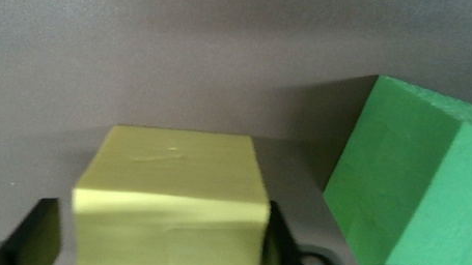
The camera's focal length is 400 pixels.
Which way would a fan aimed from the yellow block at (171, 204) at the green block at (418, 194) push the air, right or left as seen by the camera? right
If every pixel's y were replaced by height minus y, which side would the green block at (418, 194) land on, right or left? right
